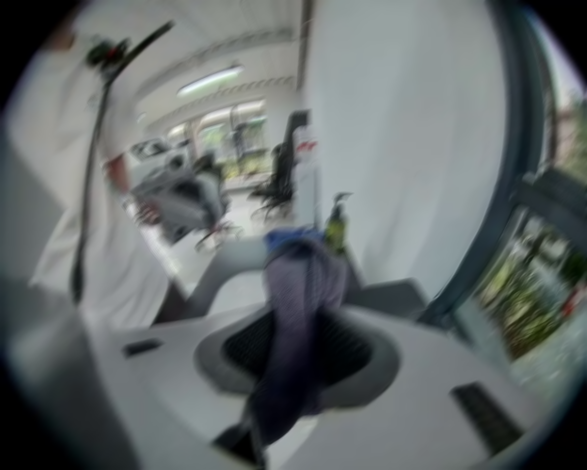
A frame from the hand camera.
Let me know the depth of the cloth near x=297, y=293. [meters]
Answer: 0.10 m
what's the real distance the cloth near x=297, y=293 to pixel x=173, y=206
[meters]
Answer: 0.15 m
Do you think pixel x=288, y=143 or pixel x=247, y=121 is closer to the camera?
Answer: Pixel x=288, y=143
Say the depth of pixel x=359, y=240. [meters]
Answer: 0.58 m
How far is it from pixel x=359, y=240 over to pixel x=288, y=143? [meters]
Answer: 2.23 m
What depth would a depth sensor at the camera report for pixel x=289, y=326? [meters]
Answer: 0.09 m
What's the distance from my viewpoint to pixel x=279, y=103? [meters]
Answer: 2.82 m
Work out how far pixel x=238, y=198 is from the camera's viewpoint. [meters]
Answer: 3.61 m
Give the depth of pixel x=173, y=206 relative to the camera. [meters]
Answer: 0.13 m
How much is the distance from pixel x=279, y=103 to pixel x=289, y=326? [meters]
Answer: 4.35 m
